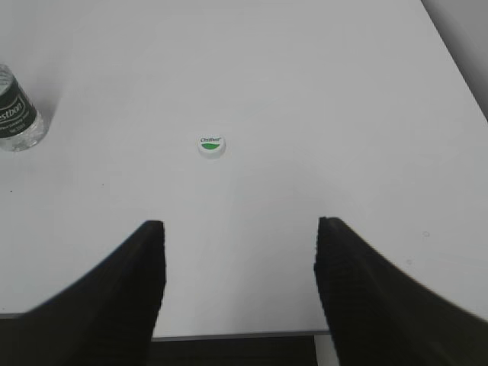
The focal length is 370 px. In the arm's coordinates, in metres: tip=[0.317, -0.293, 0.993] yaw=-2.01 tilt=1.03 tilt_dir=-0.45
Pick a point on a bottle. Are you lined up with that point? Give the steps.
Bottle: at (23, 125)
Going straight down, the gripper lands at: (234, 359)
Gap right in the image ≈ -0.244 m
Gap up in the image ≈ 0.247 m
Image right, in the arm's axes = (cos(yaw), sin(yaw)) = (cos(-2.01), sin(-2.01)) = (-0.425, -0.905)
Image up, in the arm's axes = (-sin(yaw), cos(yaw)) = (0.905, -0.425)
Move = gap right × image right + gap up × image up = -0.244 × (-0.425, -0.905) + 0.247 × (0.905, -0.425) = (0.327, 0.116) m
New position = tip + move = (0.317, -0.293) + (0.327, 0.116) = (0.644, -0.177) m
Length of the move = √(0.327² + 0.116²) = 0.347 m
Lined up (within 0.02 m)? 0.347 ≥ 0.02, so no
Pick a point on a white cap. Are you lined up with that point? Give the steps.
White cap: at (210, 144)
Going straight down, the gripper lands at: (234, 359)
Gap right in the image ≈ -0.028 m
Gap up in the image ≈ 0.228 m
Image right, in the arm's axes = (cos(yaw), sin(yaw)) = (cos(-2.01), sin(-2.01)) = (-0.425, -0.905)
Image up, in the arm's axes = (-sin(yaw), cos(yaw)) = (0.905, -0.425)
Move = gap right × image right + gap up × image up = -0.028 × (-0.425, -0.905) + 0.228 × (0.905, -0.425) = (0.218, -0.072) m
New position = tip + move = (0.317, -0.293) + (0.218, -0.072) = (0.535, -0.365) m
Length of the move = √(0.218² + (-0.072)²) = 0.230 m
Lined up (within 0.02 m)? 0.230 ≥ 0.02, so no
